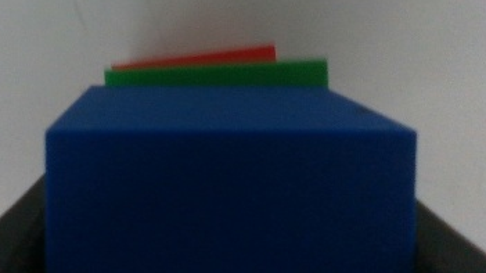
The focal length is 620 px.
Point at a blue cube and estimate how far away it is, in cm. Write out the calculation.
Location: (229, 197)
Edges: (46, 196), (413, 196)
Apparent span = 413 - 46 = 367 px
True span ~ 5.8 cm
Distance = focal length * true span / apparent span = 620 * 5.8 / 367 = 9.8 cm
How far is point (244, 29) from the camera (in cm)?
23.8
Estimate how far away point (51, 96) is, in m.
0.23
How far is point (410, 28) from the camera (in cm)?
24.2
